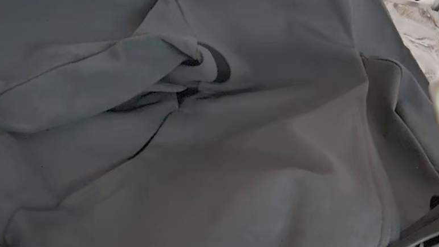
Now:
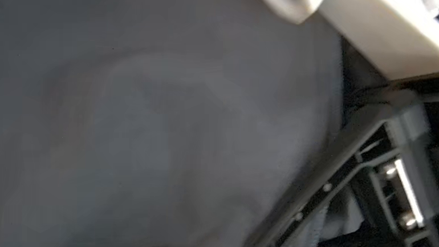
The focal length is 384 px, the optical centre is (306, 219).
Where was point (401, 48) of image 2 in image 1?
moved
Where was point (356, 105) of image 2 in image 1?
moved
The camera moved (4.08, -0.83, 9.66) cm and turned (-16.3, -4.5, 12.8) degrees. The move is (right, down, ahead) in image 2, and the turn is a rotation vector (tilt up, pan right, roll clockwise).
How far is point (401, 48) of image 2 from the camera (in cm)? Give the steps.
Match in image 1: it moved, so can't triangulate
Estimated depth ~ 14.4 cm
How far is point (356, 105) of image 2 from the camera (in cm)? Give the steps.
Match in image 1: it moved, so can't triangulate
Estimated depth ~ 15.9 cm
